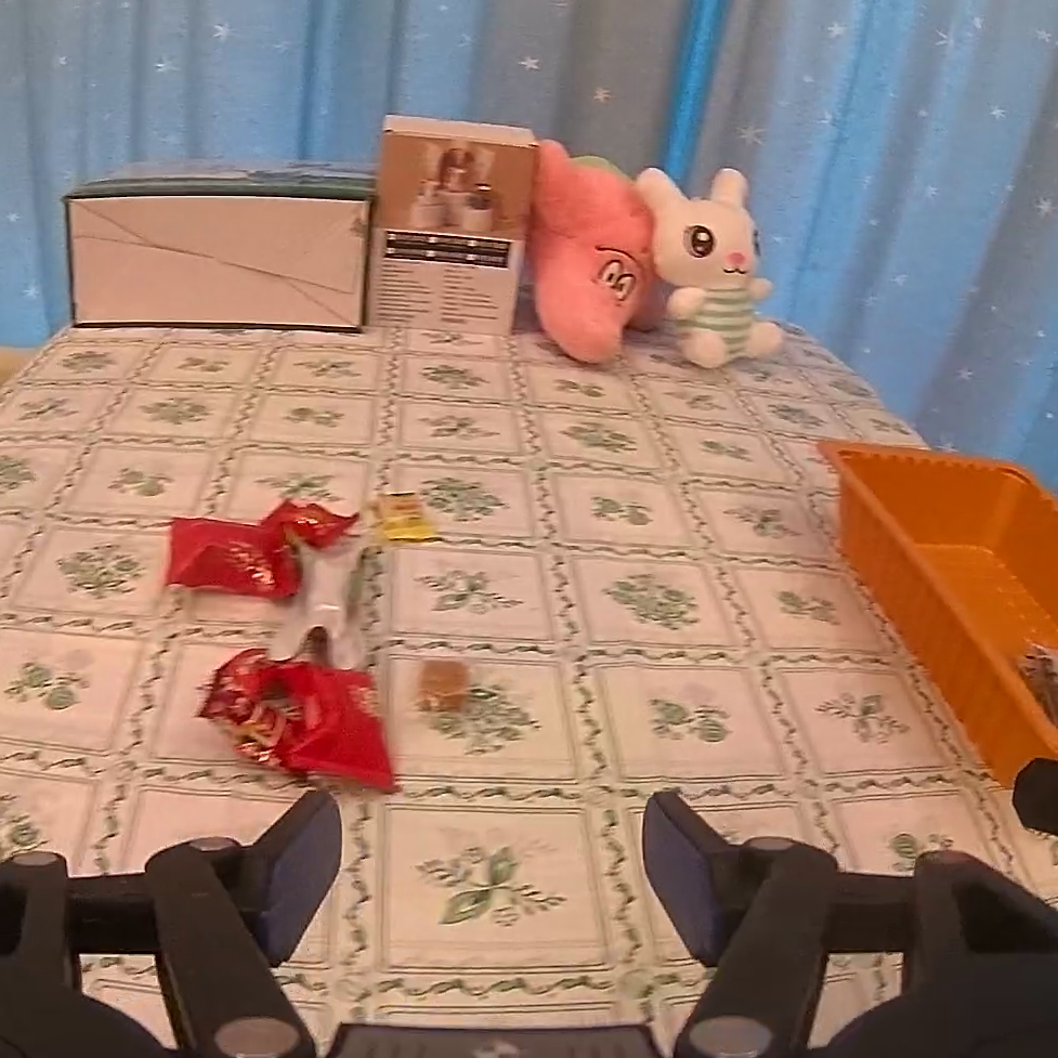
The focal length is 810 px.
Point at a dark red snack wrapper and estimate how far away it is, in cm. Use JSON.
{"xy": [296, 715], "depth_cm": 32.9}
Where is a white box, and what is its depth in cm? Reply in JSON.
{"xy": [193, 242], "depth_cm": 60.4}
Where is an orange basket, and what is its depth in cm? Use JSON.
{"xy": [976, 564], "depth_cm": 52.7}
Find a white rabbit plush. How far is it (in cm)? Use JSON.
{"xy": [705, 242], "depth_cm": 64.8}
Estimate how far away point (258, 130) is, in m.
0.868
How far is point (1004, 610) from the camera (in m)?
0.489
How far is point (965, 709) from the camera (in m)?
0.387
